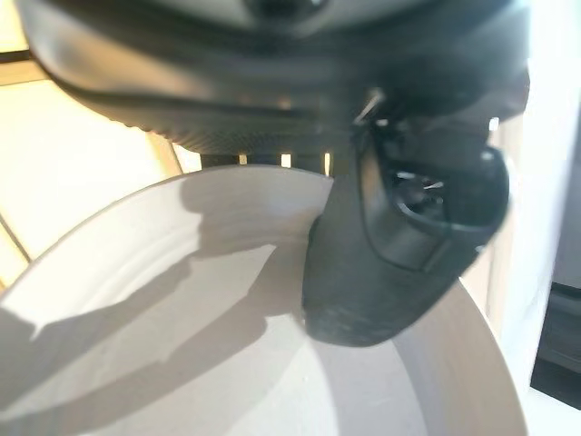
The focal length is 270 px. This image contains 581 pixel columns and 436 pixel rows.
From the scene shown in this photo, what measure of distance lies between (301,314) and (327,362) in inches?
1.10

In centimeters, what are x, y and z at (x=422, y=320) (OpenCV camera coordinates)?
(5.6, 4.2, 12.9)

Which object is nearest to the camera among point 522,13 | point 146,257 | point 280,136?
point 522,13

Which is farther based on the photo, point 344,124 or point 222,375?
point 222,375

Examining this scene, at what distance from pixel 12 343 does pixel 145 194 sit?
0.186ft

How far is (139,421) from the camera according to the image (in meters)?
0.098

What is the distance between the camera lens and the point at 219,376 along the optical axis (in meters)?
0.111

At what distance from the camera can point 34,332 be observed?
3.28 inches

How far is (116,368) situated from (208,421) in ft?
0.129

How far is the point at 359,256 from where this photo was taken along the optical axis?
0.203 ft

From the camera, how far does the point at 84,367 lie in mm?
97

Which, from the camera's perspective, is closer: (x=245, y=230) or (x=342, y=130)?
(x=342, y=130)

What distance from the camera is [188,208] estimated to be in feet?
0.316

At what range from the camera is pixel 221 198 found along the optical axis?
0.324ft

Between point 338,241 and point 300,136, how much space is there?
2.8 cm

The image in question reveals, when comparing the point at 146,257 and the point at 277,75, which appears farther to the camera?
the point at 146,257

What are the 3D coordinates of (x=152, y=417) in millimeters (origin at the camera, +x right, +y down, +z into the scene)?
(-55, 68, 100)

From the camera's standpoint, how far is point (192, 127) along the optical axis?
6.4cm

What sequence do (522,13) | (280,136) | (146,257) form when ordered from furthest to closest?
(146,257), (280,136), (522,13)

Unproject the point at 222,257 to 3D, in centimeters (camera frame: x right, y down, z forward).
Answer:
(-3.4, 1.2, 11.5)

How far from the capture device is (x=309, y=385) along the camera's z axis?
4.71 inches

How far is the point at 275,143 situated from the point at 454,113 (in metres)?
0.043

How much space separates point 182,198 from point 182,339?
5.7 centimetres
